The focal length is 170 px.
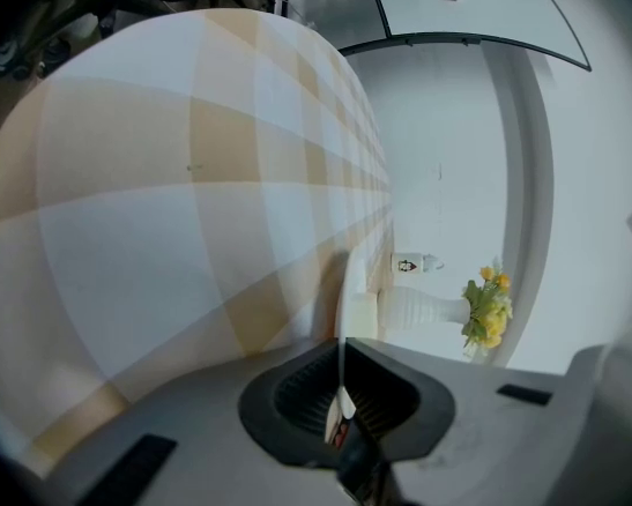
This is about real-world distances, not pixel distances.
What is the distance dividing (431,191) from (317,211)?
2.703 feet

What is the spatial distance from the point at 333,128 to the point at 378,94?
2.941 feet

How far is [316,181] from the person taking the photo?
128 mm

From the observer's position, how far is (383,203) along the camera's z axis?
1.491 ft

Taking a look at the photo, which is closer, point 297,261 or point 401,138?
point 297,261

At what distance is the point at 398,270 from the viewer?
2.127ft

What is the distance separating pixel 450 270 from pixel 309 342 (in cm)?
91.4

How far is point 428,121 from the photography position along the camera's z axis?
60.7 cm

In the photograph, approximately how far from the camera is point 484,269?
0.285 meters

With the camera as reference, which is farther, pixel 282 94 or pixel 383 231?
pixel 383 231

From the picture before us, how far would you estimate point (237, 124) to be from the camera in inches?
2.54

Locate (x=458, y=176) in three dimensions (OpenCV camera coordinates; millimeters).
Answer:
(655, -362, 618)

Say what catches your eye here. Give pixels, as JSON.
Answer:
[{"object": "plate", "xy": [343, 302]}]

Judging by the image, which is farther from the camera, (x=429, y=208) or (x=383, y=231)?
(x=429, y=208)

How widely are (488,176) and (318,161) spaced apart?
0.943 metres

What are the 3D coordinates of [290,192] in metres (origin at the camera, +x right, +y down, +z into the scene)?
(-0.016, -0.036, 0.102)

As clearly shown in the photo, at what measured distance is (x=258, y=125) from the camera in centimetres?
7.5

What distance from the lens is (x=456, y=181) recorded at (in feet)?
2.059
